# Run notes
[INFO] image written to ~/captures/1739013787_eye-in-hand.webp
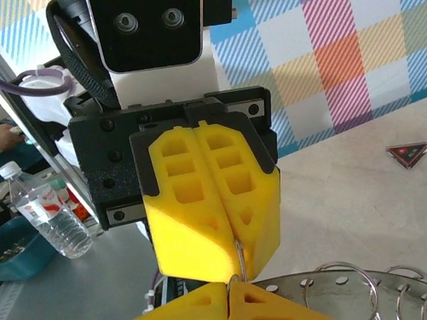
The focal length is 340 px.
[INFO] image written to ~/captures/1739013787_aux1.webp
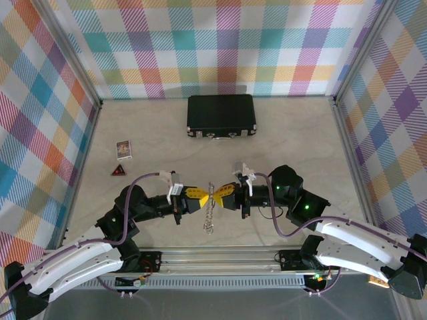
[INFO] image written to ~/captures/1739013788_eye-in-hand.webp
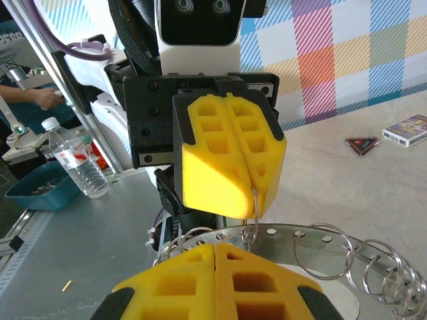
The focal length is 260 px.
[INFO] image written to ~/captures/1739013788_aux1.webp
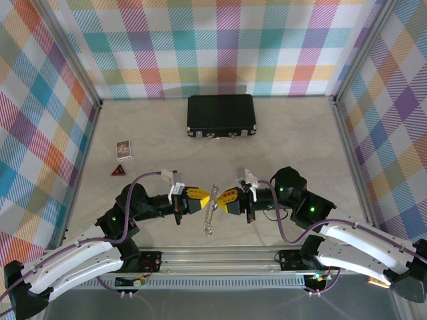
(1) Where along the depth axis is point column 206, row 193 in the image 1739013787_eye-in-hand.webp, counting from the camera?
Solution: Somewhere near 11.4 centimetres.
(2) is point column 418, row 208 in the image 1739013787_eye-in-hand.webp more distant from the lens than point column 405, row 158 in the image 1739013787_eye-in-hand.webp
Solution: nope
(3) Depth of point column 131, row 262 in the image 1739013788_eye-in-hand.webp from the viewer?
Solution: Maybe 48.5 centimetres.
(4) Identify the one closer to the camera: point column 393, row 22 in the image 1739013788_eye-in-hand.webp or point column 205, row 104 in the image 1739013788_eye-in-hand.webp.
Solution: Point column 205, row 104 in the image 1739013788_eye-in-hand.webp is closest.
